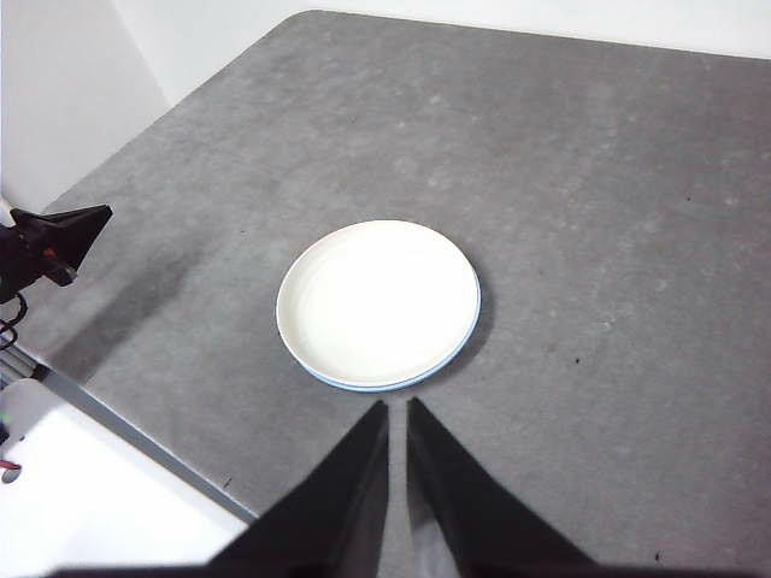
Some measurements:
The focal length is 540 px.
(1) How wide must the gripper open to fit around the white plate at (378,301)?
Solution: 20.0 cm
